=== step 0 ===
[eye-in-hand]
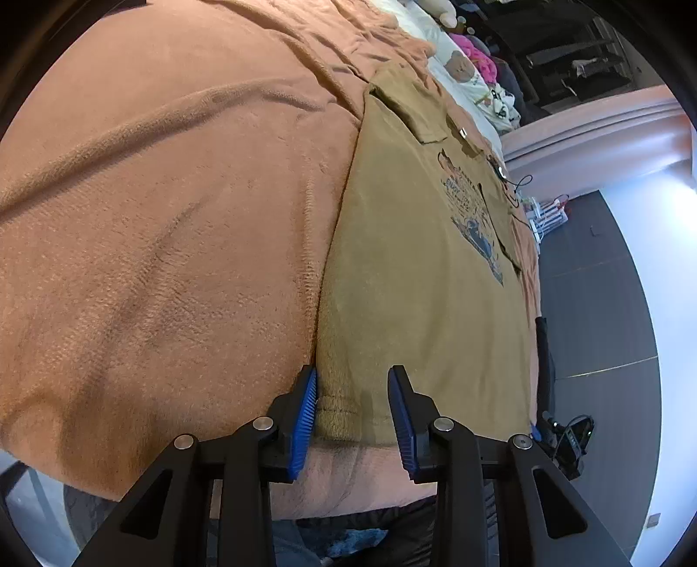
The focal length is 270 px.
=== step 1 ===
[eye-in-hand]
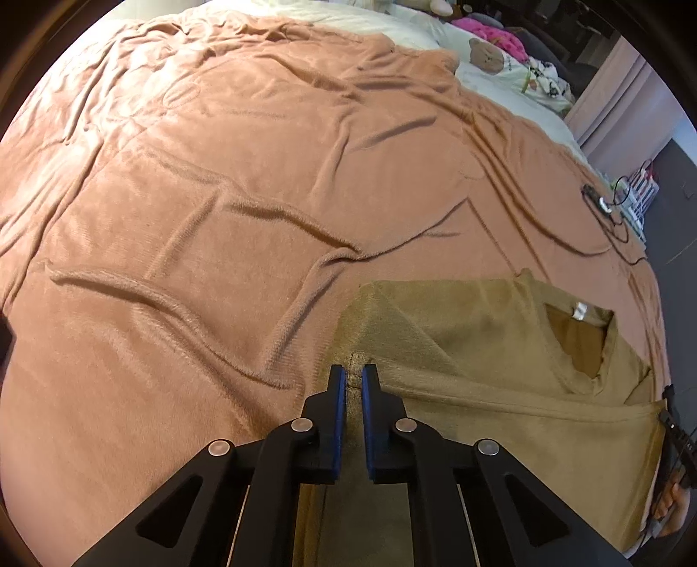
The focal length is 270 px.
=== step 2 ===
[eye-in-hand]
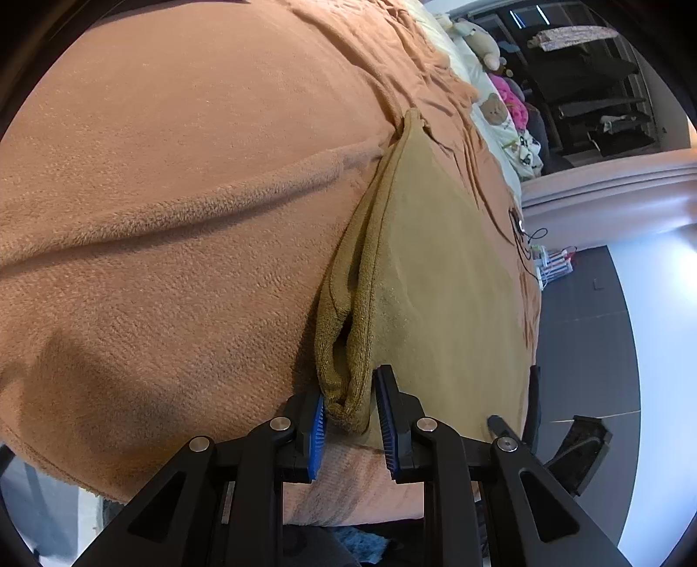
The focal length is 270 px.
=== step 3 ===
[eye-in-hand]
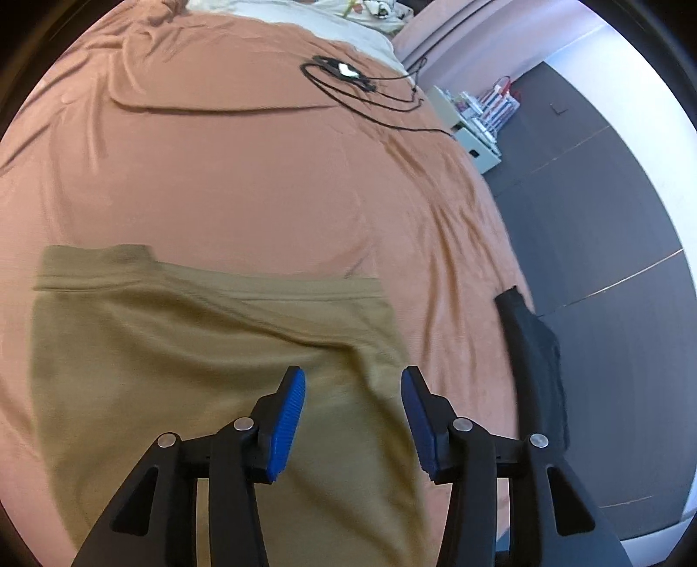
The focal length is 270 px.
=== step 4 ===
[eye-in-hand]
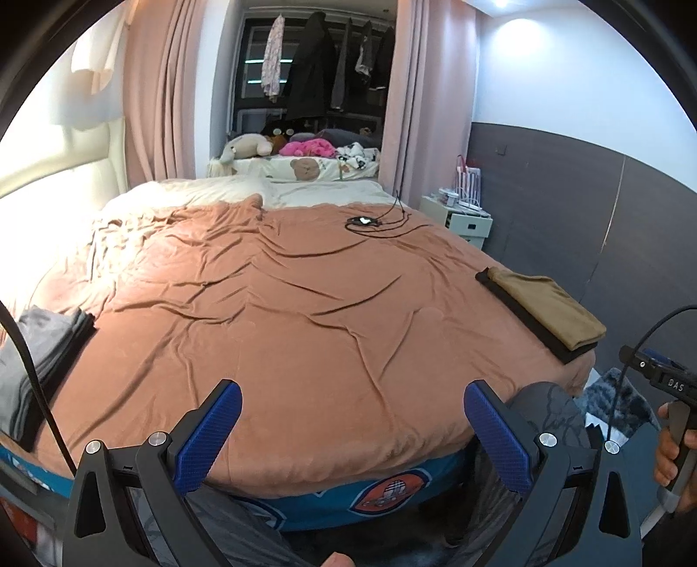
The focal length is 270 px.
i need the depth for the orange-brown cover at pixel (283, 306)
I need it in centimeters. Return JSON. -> {"answer_cm": 53.4}
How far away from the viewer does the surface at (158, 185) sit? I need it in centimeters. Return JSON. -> {"answer_cm": 100.4}
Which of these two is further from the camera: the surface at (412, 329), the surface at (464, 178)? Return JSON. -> {"answer": "surface at (464, 178)"}
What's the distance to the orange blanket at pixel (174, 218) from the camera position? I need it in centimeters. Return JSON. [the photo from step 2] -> {"answer_cm": 7.7}
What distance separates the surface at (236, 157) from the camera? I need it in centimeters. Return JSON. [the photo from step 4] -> {"answer_cm": 146.2}
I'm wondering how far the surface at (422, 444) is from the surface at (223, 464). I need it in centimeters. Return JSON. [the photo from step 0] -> {"answer_cm": 5.9}
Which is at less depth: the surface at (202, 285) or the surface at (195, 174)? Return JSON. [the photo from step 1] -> {"answer": "surface at (202, 285)"}
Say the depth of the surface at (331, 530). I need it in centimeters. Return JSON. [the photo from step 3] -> {"answer_cm": 12.5}
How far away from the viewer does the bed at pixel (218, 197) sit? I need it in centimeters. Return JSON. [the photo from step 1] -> {"answer_cm": 16.6}
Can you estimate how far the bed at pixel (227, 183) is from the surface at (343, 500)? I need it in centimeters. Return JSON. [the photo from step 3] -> {"answer_cm": 25.3}
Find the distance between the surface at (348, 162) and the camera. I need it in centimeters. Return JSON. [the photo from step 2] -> {"answer_cm": 16.2}
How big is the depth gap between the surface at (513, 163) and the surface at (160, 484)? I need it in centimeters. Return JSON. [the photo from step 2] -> {"answer_cm": 130.2}
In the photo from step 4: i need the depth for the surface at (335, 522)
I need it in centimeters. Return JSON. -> {"answer_cm": 41.9}
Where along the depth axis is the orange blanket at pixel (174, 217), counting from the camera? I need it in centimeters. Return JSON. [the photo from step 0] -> {"answer_cm": 9.6}
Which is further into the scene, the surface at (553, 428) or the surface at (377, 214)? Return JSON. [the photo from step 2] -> {"answer": "surface at (553, 428)"}
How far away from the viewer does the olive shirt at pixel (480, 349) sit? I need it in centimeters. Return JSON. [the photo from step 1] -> {"answer_cm": 15.9}
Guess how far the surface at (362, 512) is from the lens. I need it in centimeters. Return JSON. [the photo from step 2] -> {"answer_cm": 12.4}
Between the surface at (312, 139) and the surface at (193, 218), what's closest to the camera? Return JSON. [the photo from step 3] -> {"answer": "surface at (193, 218)"}
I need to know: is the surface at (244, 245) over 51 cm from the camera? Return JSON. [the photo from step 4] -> {"answer": true}
